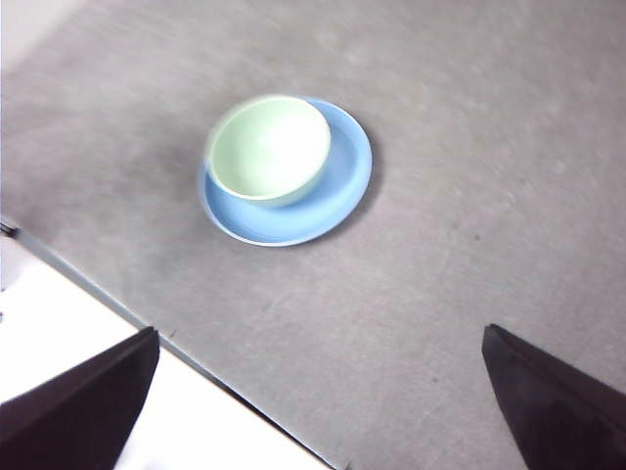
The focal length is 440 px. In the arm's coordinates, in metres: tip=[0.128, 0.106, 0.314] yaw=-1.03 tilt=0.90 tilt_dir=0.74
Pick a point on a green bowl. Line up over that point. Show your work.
Green bowl: at (268, 147)
Where the gripper would land: (402, 434)
Gap right in the image ≈ -0.130 m
Gap up in the image ≈ 0.306 m
Image right, in the arm's axes = (cos(yaw), sin(yaw)) = (cos(-1.03), sin(-1.03)) = (0.515, -0.857)
Image up, in the arm's axes = (-sin(yaw), cos(yaw)) = (0.857, 0.515)
Move = gap right × image right + gap up × image up = -0.130 × (0.515, -0.857) + 0.306 × (0.857, 0.515) = (0.195, 0.269) m
Target = tip + move = (0.128, 0.106) + (0.195, 0.269) = (0.323, 0.375) m
Distance to move = √(0.195² + 0.269²) = 0.332 m
Already lined up (within 0.02 m)? 0.332 ≥ 0.02, so no
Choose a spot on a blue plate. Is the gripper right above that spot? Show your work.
Blue plate: at (298, 222)
Where the gripper would land: (402, 434)
Gap right in the image ≈ -0.095 m
Gap up in the image ≈ 0.210 m
Image right, in the arm's axes = (cos(yaw), sin(yaw)) = (cos(-1.03), sin(-1.03)) = (0.515, -0.857)
Image up, in the arm's axes = (-sin(yaw), cos(yaw)) = (0.857, 0.515)
Move = gap right × image right + gap up × image up = -0.095 × (0.515, -0.857) + 0.210 × (0.857, 0.515) = (0.131, 0.190) m
Target = tip + move = (0.128, 0.106) + (0.131, 0.190) = (0.259, 0.296) m
Distance to move = √(0.131² + 0.190²) = 0.231 m
Lined up (within 0.02 m)? 0.231 ≥ 0.02, so no
